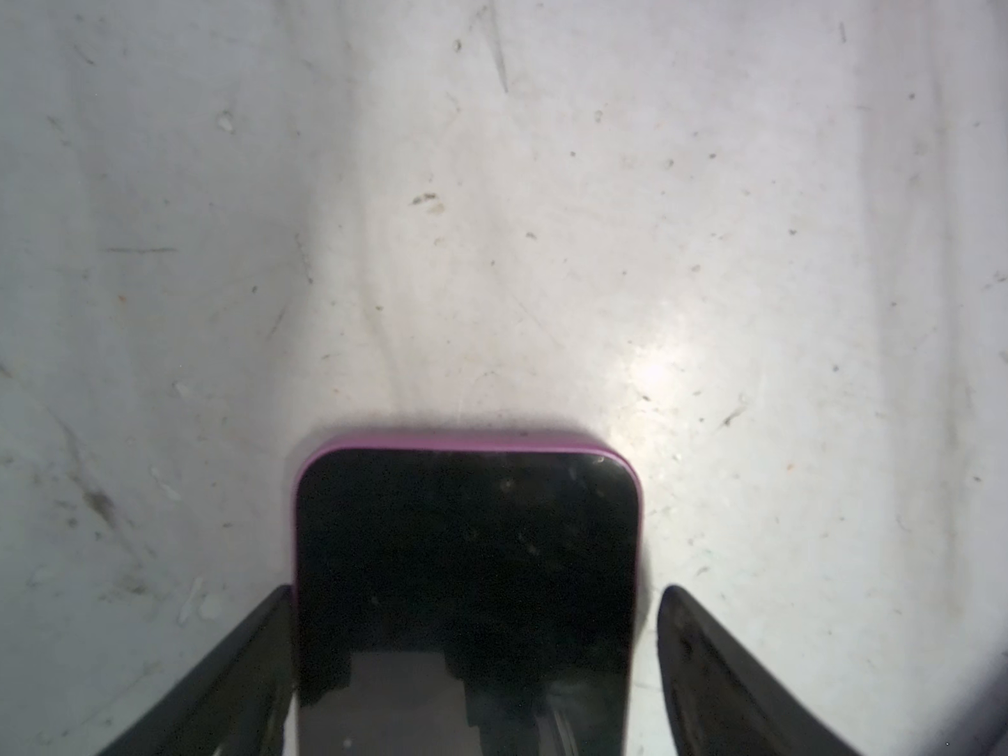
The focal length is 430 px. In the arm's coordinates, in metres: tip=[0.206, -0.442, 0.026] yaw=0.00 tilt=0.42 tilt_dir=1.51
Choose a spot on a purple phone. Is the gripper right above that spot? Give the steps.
Purple phone: pixel (466, 546)
Where the gripper would land: (486, 610)
Error right in the picture ≈ -0.004 m
Error up in the picture ≈ 0.016 m
Picture right, in the arm's axes = (cos(yaw), sin(yaw)) = (cos(0.00), sin(0.00)) = (1.000, 0.000)
Picture up, in the arm's axes = (-sin(yaw), cos(yaw)) = (0.000, 1.000)
Move = error right × picture right + error up × picture up = -0.004 × (1.000, 0.000) + 0.016 × (0.000, 1.000) = (-0.004, 0.016) m
Target = tip + move = (0.206, -0.442) + (-0.004, 0.016) = (0.202, -0.426) m
Length of the move = √((-0.004)² + 0.016²) = 0.016 m
Lined up (within 0.02 m)? 0.016 < 0.02, so yes
